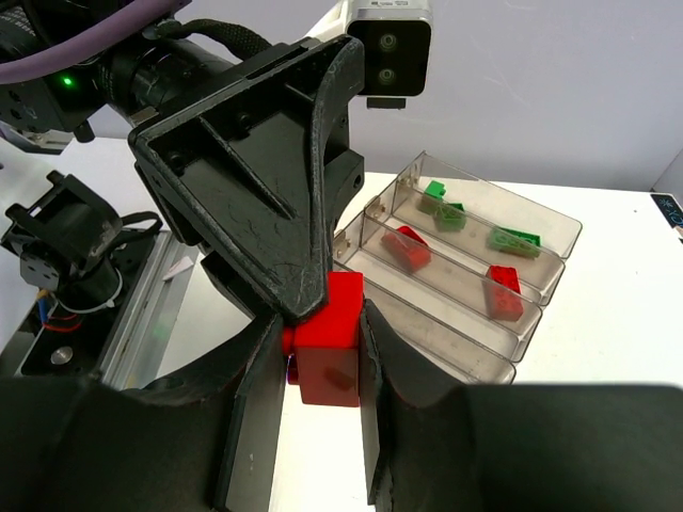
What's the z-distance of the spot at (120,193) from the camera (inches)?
22.9 in.
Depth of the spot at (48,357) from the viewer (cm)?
41.4 cm or so.
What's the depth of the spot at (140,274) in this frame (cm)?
Somewhere near 49.5 cm.
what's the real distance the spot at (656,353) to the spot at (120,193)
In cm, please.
It comes to 70.7 cm.
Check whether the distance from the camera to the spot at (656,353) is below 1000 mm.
Yes
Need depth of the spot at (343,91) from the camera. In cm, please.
It's about 17.0 cm away.
